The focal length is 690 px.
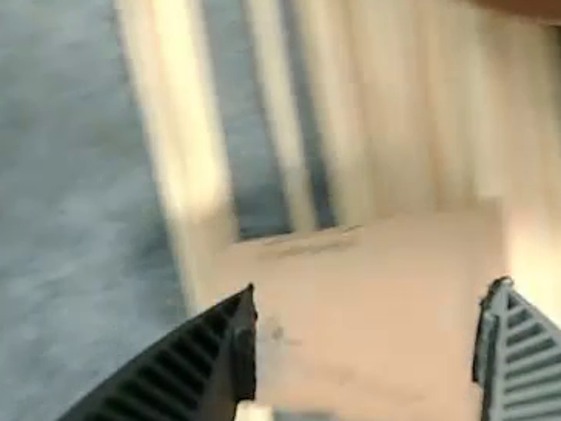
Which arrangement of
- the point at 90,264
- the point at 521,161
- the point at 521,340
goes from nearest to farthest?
the point at 521,340 < the point at 521,161 < the point at 90,264

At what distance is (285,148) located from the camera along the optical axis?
0.245m

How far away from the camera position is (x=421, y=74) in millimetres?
228

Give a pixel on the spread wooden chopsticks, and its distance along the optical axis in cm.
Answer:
(305, 99), 24.0 cm

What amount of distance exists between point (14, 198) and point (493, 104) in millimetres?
181

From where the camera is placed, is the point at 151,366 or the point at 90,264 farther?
the point at 90,264

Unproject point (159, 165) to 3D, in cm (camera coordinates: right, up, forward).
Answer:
(-4.4, 1.6, 25.6)

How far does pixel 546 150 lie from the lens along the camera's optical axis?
0.226 meters

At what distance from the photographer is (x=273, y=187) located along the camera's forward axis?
0.249 metres

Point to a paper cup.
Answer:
[389,344]

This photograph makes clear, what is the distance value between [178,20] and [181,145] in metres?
0.043

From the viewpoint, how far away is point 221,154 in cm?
25.1

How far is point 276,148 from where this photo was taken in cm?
24.6

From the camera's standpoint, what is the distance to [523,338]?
0.354ft

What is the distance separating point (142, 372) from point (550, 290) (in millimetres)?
170

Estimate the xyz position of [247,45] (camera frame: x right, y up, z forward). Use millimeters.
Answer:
(-12, 57, 242)

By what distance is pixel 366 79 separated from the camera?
233 mm

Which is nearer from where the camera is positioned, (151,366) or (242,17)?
(151,366)

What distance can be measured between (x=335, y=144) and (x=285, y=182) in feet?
0.075
